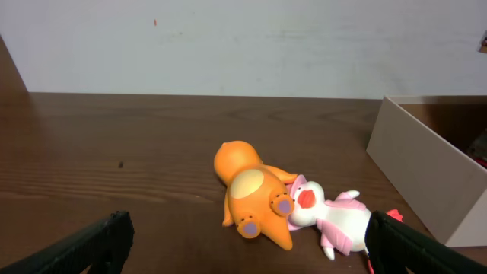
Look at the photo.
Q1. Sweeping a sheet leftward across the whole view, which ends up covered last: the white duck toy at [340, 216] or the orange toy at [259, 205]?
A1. the orange toy

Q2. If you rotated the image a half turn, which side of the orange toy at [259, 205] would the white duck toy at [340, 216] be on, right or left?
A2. left

